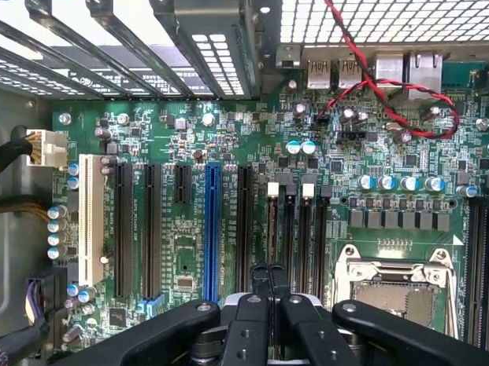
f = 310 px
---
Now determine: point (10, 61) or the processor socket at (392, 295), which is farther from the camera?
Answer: the processor socket at (392, 295)
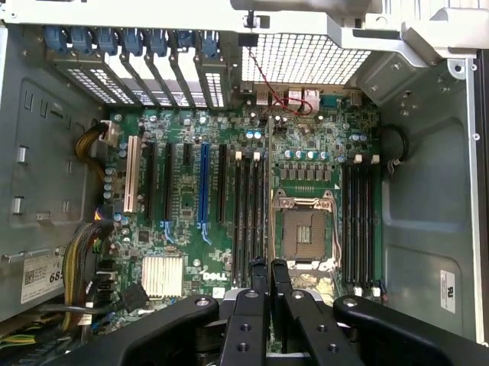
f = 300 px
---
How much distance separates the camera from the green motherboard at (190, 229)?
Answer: 343 millimetres
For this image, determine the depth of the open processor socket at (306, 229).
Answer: 344 millimetres
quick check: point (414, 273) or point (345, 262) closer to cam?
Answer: point (414, 273)
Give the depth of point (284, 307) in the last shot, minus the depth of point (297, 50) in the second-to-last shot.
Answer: -57 millimetres
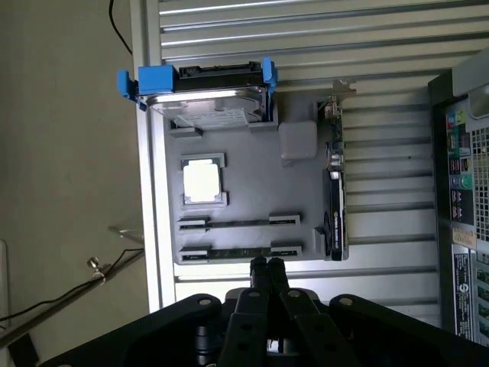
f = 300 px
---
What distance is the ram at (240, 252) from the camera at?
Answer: 366 millimetres
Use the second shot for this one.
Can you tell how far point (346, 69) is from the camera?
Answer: 289 millimetres
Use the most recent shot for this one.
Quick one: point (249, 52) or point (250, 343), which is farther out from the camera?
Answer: point (249, 52)
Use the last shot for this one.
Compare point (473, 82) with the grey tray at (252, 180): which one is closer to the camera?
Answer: point (473, 82)
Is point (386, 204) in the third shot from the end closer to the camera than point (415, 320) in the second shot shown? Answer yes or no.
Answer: no
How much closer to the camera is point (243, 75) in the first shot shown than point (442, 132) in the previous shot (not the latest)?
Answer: 94 millimetres
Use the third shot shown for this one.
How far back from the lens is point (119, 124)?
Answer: 1238 millimetres
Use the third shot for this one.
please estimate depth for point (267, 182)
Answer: 366 millimetres
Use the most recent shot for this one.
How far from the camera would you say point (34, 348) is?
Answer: 1287 millimetres
